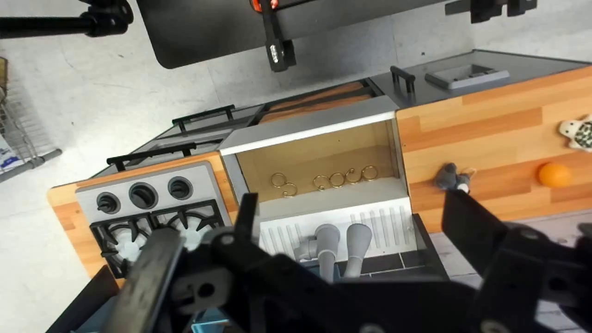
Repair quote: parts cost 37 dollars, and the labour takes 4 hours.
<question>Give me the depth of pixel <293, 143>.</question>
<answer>about 697 mm</answer>
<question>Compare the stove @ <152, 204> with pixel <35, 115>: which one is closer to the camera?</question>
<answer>the stove @ <152, 204></answer>
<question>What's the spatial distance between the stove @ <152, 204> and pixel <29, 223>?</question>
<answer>about 1239 mm</answer>
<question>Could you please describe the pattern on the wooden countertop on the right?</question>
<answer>Strips of lighter and darker wood.</answer>
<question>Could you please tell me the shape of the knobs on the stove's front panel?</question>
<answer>Round.</answer>
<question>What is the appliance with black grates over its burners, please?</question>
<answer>It is a toy-like kitchen stove.</answer>
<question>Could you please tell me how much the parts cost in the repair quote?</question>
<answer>The parts cost 37 dollars.</answer>
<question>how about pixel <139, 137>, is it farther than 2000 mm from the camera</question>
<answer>no</answer>
